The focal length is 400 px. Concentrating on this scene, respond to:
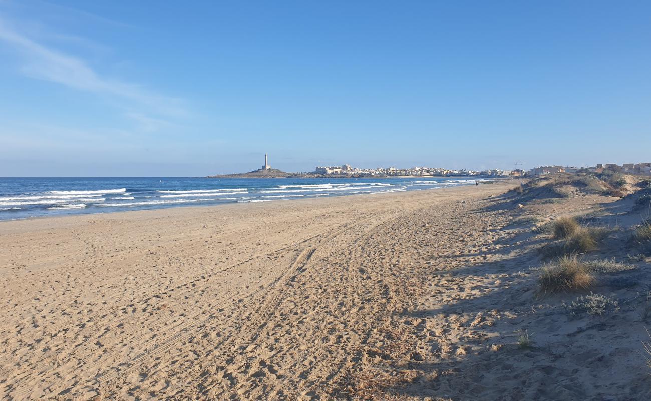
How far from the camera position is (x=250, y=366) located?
15.3 ft

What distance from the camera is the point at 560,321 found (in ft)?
15.6

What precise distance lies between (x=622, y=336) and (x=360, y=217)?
15.7 m

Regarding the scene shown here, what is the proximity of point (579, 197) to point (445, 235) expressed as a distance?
9.93 meters

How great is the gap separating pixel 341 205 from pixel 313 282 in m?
20.1

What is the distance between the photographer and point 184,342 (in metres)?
5.40

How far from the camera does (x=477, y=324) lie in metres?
5.29

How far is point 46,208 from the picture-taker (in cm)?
2717

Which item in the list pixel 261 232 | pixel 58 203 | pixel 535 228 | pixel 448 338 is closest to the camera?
pixel 448 338

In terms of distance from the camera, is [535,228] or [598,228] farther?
[535,228]

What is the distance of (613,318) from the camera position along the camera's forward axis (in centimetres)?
439

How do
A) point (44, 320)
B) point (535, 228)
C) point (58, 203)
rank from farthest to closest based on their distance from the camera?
point (58, 203) > point (535, 228) > point (44, 320)

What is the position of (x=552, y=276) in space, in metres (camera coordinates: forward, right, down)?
(5.65, 3.17, 1.07)

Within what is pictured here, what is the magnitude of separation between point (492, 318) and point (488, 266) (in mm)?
2922

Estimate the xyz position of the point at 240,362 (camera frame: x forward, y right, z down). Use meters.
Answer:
(4.74, -1.00, 1.90)

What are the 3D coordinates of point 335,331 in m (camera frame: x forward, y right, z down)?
(5.51, 0.13, 1.79)

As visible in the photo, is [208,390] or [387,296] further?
[387,296]

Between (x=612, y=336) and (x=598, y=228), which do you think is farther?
(x=598, y=228)

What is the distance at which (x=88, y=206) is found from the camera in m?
29.0

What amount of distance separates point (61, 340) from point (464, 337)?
541 centimetres

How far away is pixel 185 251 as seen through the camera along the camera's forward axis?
11719mm

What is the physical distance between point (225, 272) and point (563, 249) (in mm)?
6909

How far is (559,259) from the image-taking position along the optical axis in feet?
22.1
